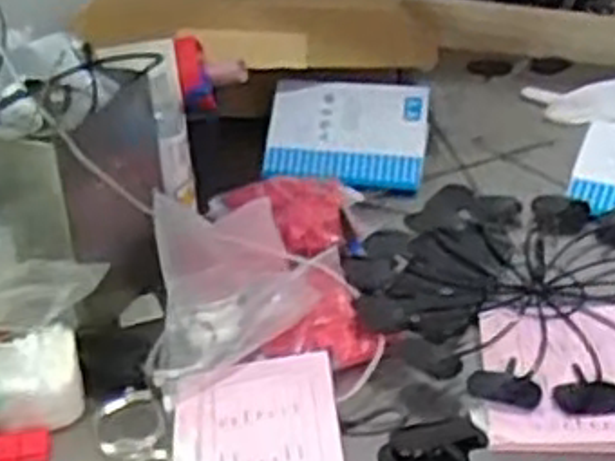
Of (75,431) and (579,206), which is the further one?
(579,206)

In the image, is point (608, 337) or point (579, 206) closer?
point (608, 337)

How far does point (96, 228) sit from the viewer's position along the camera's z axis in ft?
3.064

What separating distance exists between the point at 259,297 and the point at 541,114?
503 mm

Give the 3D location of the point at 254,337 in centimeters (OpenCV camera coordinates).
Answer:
(-4.2, 8.5, 85.7)

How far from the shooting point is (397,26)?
1272mm

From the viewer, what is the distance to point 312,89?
117.5cm

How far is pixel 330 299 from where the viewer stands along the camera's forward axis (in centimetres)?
92.5

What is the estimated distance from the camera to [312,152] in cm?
116.2

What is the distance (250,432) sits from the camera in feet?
2.663

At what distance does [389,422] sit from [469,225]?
0.979 feet

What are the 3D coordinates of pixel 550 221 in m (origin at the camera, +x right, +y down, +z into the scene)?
(0.246, -0.009, 1.077)

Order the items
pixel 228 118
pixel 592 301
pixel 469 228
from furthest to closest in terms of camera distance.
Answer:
pixel 228 118, pixel 469 228, pixel 592 301

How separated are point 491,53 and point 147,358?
699 millimetres

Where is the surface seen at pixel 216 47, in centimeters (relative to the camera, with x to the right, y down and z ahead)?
(-9.5, -19.1, 112.7)

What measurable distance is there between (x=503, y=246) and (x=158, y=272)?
0.329 metres

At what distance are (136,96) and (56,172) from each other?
0.134 metres

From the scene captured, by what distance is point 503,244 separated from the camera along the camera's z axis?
3.374 ft

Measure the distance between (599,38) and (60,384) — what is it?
87.7cm

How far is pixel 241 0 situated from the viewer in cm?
120.3

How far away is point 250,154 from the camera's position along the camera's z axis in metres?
1.226

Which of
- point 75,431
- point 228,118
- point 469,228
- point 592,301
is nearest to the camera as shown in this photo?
point 75,431

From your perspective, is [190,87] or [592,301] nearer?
[592,301]
